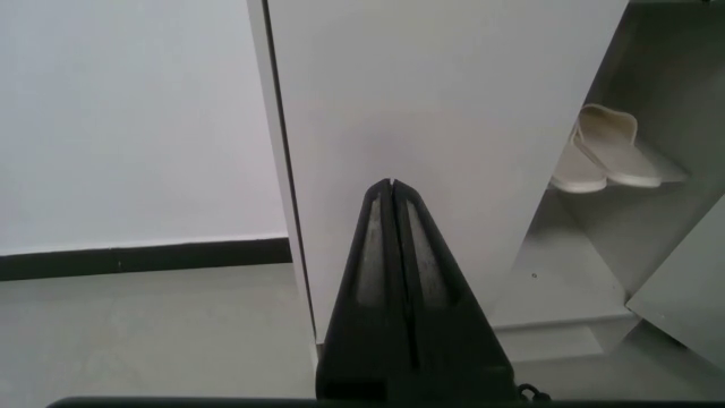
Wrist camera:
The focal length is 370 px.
pixel (x=198, y=152) depth estimate: 619 millimetres
pixel (x=421, y=17) distance from pixel (x=198, y=152): 490 millimetres
nearest to cam (pixel (x=421, y=17)|pixel (x=287, y=219)): Pixel (x=421, y=17)
depth diff pixel (x=100, y=256) - pixel (x=646, y=43): 206 millimetres
